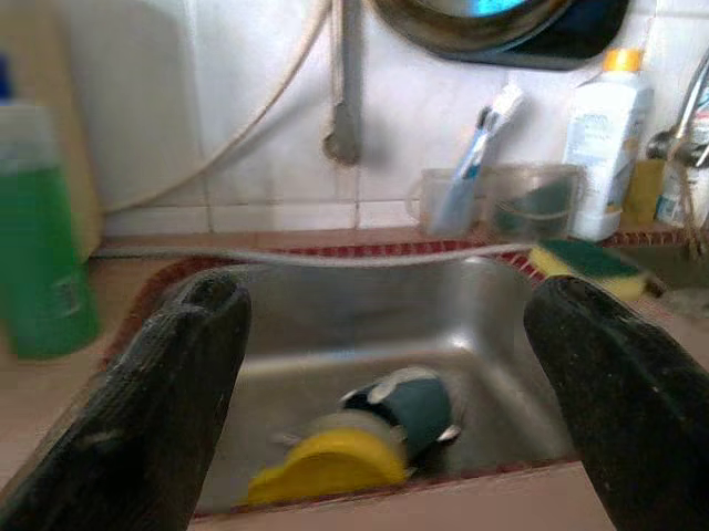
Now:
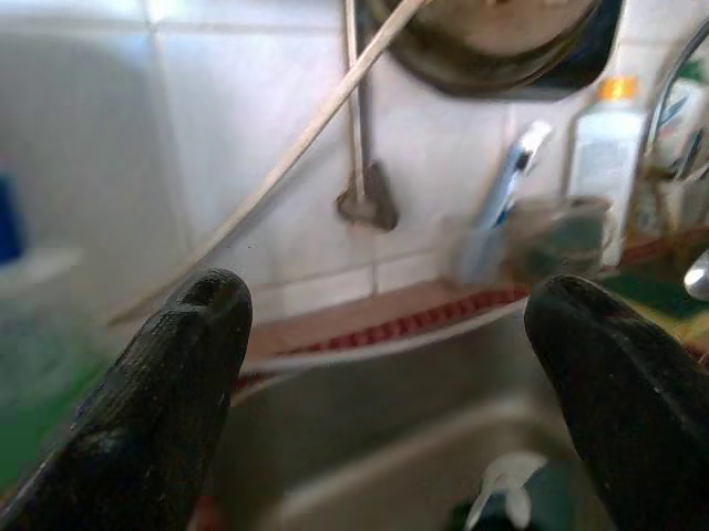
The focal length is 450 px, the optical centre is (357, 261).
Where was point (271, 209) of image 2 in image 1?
[267, 139]
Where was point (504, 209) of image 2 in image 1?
[472, 164]
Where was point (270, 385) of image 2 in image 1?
[236, 270]
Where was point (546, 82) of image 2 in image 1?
[542, 49]
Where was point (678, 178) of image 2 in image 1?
[703, 163]
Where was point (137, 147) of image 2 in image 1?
[167, 78]
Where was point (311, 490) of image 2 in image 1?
[262, 364]
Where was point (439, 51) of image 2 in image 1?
[413, 14]
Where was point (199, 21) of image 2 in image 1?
out of view
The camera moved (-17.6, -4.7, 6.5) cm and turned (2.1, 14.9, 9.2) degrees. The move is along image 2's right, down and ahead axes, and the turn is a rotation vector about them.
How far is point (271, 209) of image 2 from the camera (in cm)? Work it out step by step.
Same point in image 1: (267, 139)
Lens distortion: small
Corrected for the turn = (267, 139) rotated by (-2.1, -14.9, -9.2) degrees = (118, 173)
Parallax in x = 118 - 271 = -153 px
Pixels from centre = 118 - 357 = -239 px
Depth = (focal length * move right - pixels from centre * move ahead) / parallax = (450 * (-17.6) - (-239) * 6.5) / (-153) = (-7920 - (-1553.5)) / (-153) = -6366.5 / (-153) = 41.6 cm
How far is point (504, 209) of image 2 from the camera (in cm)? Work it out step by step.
Same point in image 1: (472, 164)
Lens distortion: small
Corrected for the turn = (472, 164) rotated by (-2.1, -14.9, -9.2) degrees = (338, 176)
Parallax in x = 338 - 504 = -166 px
Pixels from centre = 338 - 357 = -19 px
Depth = (focal length * move right - pixels from centre * move ahead) / parallax = (450 * (-17.6) - (-19) * 6.5) / (-166) = (-7920 - (-123.5)) / (-166) = -7796.5 / (-166) = 47.0 cm
